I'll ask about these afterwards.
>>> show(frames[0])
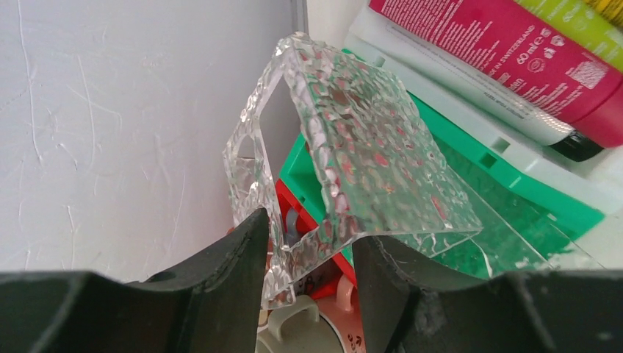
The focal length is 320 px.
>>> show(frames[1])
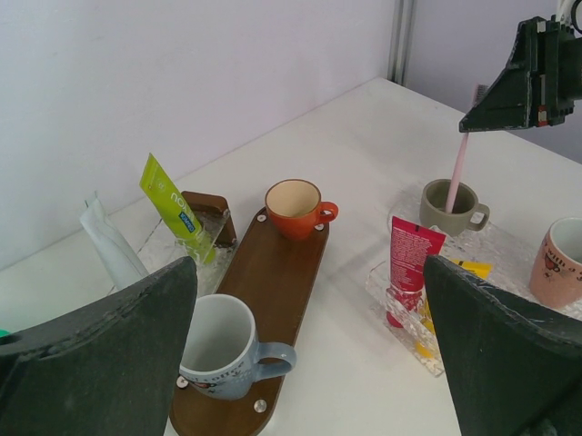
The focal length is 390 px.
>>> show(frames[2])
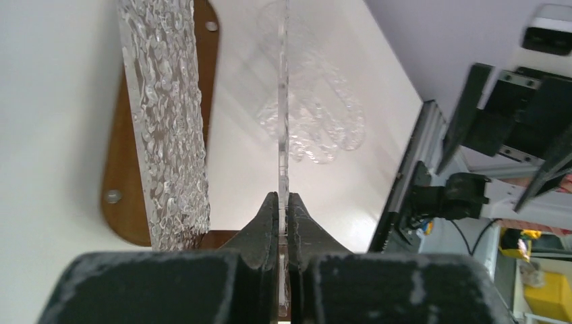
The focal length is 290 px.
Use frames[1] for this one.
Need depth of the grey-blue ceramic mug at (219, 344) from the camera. Approximately 337mm.
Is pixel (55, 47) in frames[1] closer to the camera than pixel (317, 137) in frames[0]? No.
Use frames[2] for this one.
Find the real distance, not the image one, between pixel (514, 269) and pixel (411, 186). Approximately 4103mm.
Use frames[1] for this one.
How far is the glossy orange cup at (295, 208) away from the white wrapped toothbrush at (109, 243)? Approximately 203mm.
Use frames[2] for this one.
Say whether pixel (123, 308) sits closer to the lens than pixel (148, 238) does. Yes.
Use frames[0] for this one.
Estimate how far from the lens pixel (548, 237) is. Approximately 174mm.
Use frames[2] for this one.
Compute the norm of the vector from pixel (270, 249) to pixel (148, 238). Approximately 257mm.
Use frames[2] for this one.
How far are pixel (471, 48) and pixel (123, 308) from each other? Approximately 822mm.
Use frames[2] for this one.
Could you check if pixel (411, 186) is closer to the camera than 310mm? No.
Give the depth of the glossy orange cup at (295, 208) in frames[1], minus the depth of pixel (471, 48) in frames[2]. -198mm.
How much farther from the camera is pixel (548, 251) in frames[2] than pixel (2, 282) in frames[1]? 2961mm.
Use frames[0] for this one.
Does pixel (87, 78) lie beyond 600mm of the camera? No.
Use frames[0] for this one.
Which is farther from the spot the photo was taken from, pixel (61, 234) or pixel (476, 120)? Pixel (61, 234).
